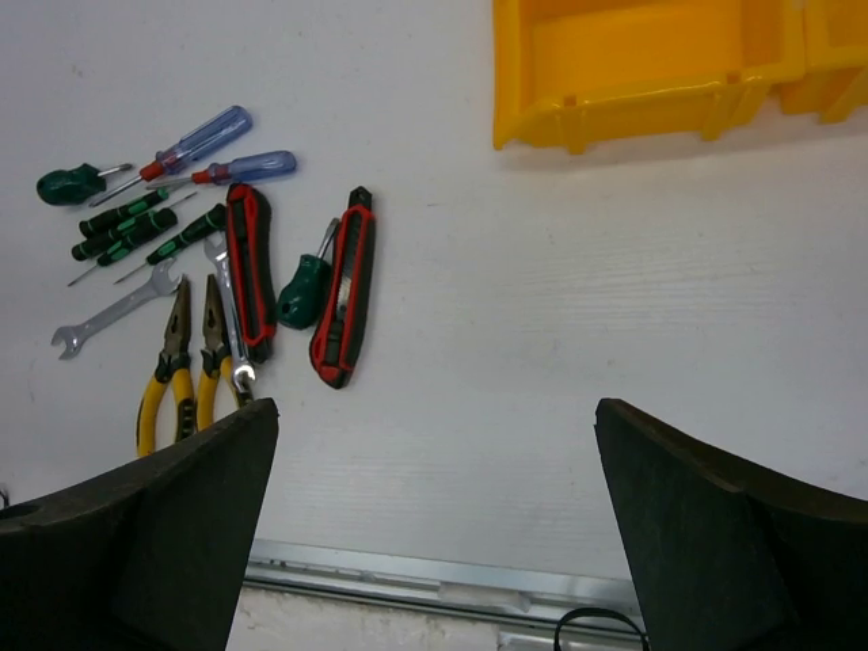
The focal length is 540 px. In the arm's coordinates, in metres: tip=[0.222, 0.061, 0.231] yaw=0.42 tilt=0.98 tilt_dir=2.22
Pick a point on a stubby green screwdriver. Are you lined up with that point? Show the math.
Stubby green screwdriver: pixel (301, 293)
Where the gripper would land if lowered vertically: (547, 395)
Gap right in the image ≈ -0.183 m
Gap up in the image ≈ 0.080 m
Image right, in the arm's axes = (cos(yaw), sin(yaw)) = (cos(0.42), sin(0.42)) = (0.913, 0.408)
Image up, in the arm's axes = (-sin(yaw), cos(yaw)) = (-0.408, 0.913)
Move = gap right · image right + gap up · image up = -0.183 · (0.913, 0.408) + 0.080 · (-0.408, 0.913) = (-0.200, -0.002) m
Goal = tip + move = (0.222, 0.061) + (-0.200, -0.002) = (0.022, 0.059) m
Length of the move = √((-0.200)² + (-0.002)²) = 0.200 m
Lined up (within 0.02 m)? 0.200 ≥ 0.02, so no
